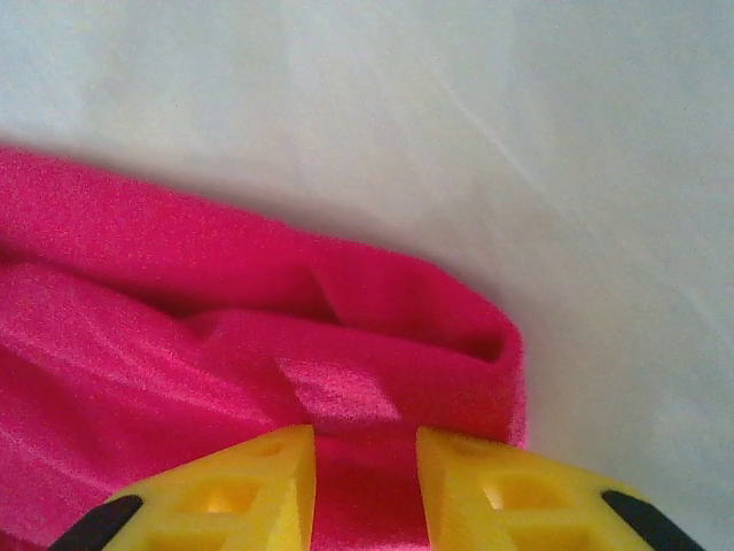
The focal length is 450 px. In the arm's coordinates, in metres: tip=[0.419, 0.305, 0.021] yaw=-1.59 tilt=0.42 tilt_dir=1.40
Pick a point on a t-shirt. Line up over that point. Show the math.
T-shirt: at (172, 344)
Going straight down, the gripper lands at: (369, 445)
Error right in the picture ≈ -0.041 m
Error up in the picture ≈ 0.018 m
Picture right, in the arm's axes = (cos(yaw), sin(yaw)) = (cos(-1.59), sin(-1.59)) = (-0.019, -1.000)
Picture up, in the arm's axes = (-sin(yaw), cos(yaw)) = (1.000, -0.019)
Move = error right × picture right + error up × picture up = -0.041 × (-0.019, -1.000) + 0.018 × (1.000, -0.019) = (0.019, 0.041) m
New position = tip + move = (0.419, 0.305) + (0.019, 0.041) = (0.438, 0.346) m
Length of the move = √(0.019² + 0.041²) = 0.045 m
Lined up to begin with (within 0.02 m)? 0.045 ≥ 0.02, so no
